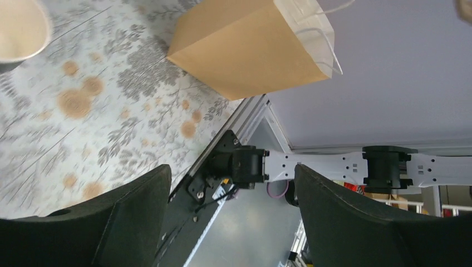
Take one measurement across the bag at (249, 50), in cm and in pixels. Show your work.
Actual size ≈ 33.8 cm
Edges: (169, 50), (333, 50)
Size in the image = 333 − 169 = 164 px
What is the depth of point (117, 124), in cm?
41.9
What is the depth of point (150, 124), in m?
0.466
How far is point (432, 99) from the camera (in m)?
0.552
